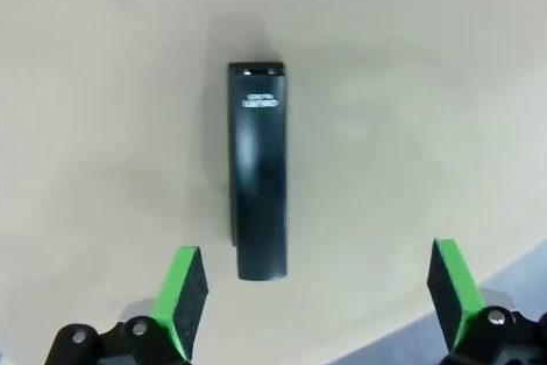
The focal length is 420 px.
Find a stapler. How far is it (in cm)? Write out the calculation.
Location: (258, 182)
Opposite edges: (229, 172), (285, 172)
Span in the image = 285 - 229 = 56 px
Actual span ≈ 2.9 cm
Depth = focal length * actual span / span in the image = 420 * 2.9 / 56 = 21.8 cm
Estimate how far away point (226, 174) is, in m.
0.255
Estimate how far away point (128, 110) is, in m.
0.231
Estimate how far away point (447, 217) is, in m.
0.298
